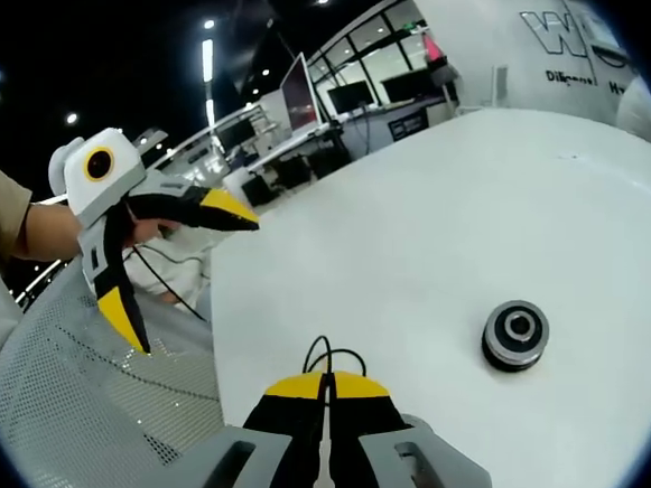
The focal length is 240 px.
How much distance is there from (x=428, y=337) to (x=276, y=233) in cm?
30.4

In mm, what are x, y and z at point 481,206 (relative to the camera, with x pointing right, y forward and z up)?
(177, 226, 45)

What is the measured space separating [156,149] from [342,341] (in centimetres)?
519.6

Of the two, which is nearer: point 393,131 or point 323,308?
point 323,308

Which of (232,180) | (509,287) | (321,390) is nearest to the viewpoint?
(321,390)

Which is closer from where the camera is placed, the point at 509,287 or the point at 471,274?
the point at 509,287

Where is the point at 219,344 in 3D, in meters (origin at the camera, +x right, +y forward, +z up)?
(-0.109, 0.210, -0.102)

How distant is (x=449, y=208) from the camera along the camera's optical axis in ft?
0.82

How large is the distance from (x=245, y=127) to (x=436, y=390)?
12.178 ft

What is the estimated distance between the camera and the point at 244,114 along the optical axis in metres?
4.36

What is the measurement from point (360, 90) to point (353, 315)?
109.62 inches

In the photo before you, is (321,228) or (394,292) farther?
(321,228)

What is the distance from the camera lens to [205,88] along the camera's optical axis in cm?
296.0

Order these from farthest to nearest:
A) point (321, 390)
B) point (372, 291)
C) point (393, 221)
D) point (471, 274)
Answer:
1. point (393, 221)
2. point (372, 291)
3. point (471, 274)
4. point (321, 390)

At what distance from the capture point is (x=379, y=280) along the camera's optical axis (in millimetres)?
202

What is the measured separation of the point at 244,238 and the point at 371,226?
0.848 feet

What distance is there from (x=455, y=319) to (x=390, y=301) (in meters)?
0.06

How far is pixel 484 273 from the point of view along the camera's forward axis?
156 mm

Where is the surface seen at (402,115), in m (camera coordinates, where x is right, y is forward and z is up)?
(0.658, 1.740, 1.103)

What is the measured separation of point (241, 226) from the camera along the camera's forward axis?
15.4cm

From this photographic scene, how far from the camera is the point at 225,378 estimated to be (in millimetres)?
169

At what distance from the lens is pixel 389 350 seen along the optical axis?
0.14 metres

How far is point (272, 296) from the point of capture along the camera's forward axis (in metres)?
0.25
